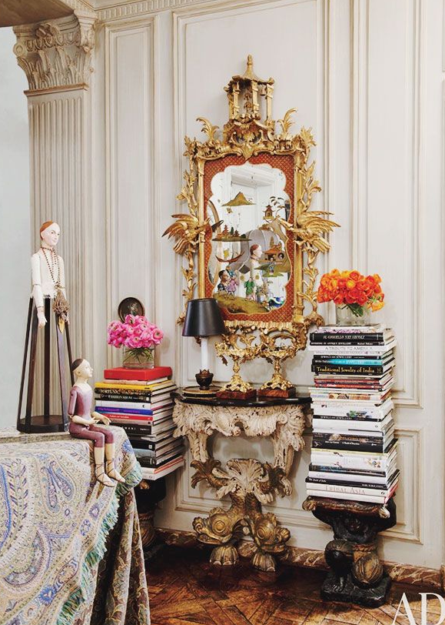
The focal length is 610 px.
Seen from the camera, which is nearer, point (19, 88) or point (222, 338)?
point (222, 338)

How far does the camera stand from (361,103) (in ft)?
11.4

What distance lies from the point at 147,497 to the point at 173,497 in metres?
0.30

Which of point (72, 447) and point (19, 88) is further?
point (19, 88)

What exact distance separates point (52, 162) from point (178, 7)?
1322 millimetres

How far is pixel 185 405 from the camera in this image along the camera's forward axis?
367 centimetres

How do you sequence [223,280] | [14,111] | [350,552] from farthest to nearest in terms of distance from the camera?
[14,111] → [223,280] → [350,552]

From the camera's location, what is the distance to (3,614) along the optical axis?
1.75 metres

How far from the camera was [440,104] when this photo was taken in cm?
331

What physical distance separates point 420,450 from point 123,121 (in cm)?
278

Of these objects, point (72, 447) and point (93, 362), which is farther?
point (93, 362)

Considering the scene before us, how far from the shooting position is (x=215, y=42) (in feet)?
12.6

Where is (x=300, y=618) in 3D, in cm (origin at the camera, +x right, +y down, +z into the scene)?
(38, 147, 296)

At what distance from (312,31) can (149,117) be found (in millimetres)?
1161

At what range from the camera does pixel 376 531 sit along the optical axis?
3.18 m

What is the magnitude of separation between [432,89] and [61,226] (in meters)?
2.50

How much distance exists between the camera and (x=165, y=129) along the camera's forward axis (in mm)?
3994

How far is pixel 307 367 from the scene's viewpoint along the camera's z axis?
3.64m

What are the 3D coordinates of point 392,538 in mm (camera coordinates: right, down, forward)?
(942, 1251, 3420)

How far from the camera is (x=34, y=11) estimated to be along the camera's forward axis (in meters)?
4.01

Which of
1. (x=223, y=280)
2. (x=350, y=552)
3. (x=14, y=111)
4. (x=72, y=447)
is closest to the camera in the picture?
(x=72, y=447)

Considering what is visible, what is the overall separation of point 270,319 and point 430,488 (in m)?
1.29

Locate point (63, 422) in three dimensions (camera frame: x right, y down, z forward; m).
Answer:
(-0.60, 0.42, 2.34)
